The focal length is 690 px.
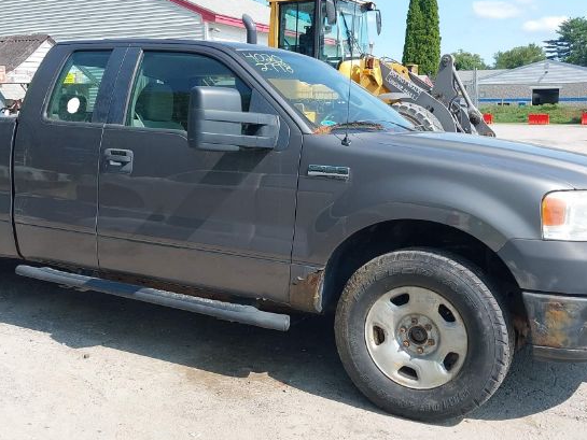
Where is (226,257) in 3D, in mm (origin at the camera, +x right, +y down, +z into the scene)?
(-389, 219, 4023)

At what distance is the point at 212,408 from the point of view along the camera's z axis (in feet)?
12.3

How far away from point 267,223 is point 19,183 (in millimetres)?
1865

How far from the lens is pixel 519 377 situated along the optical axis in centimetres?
437

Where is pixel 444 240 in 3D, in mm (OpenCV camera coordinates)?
(820, 111, 3906)

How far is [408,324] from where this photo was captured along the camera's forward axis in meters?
3.72

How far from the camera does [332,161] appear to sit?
377 cm

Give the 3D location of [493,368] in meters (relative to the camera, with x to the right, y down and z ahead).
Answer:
(0.98, 0.73, 3.53)

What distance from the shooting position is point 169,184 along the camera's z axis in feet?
13.5

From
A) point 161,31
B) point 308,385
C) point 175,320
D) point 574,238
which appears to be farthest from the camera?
point 161,31

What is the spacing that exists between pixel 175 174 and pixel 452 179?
1.59 metres

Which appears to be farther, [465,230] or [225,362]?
[225,362]

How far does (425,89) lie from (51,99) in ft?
35.1

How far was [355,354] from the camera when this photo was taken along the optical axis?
379 centimetres

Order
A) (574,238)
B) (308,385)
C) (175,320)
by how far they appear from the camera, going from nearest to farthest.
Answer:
(574,238), (308,385), (175,320)

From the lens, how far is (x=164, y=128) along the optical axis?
4.19m

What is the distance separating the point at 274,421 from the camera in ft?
12.0

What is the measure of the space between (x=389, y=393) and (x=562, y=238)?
117 centimetres

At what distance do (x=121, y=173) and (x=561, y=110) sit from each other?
2375 inches

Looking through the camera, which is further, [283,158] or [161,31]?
[161,31]

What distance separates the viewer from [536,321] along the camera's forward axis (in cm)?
350

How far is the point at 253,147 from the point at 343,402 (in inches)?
59.0
